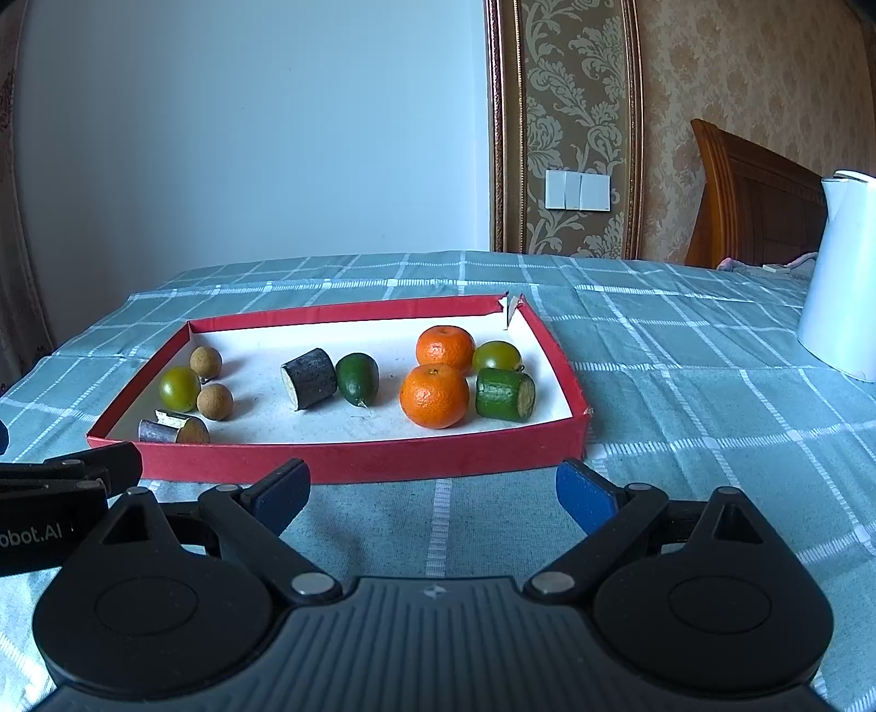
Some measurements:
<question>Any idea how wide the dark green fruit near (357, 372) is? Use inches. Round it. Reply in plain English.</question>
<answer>It's about 1 in across.</answer>
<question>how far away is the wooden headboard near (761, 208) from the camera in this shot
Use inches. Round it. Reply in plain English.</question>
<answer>About 34 in from the camera.</answer>
